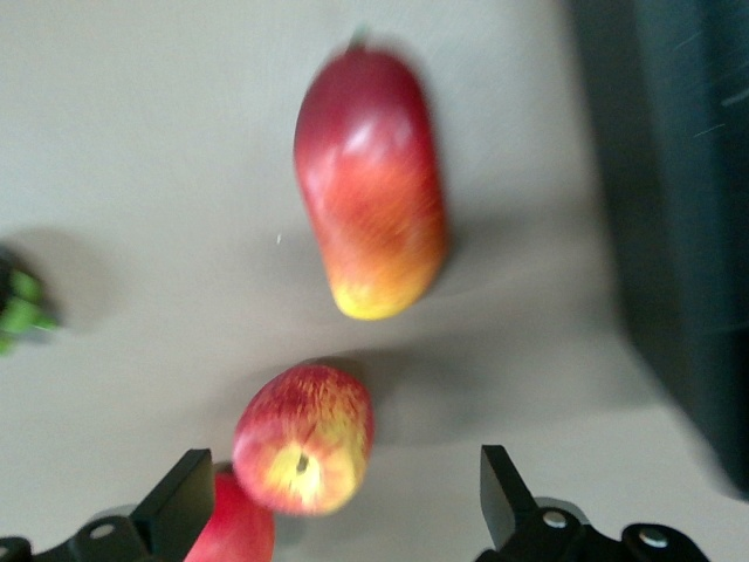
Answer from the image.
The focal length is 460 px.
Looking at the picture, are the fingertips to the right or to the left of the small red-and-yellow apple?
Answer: right
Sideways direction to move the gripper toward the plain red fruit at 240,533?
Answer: left
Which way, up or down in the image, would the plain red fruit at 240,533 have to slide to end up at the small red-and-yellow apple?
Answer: up
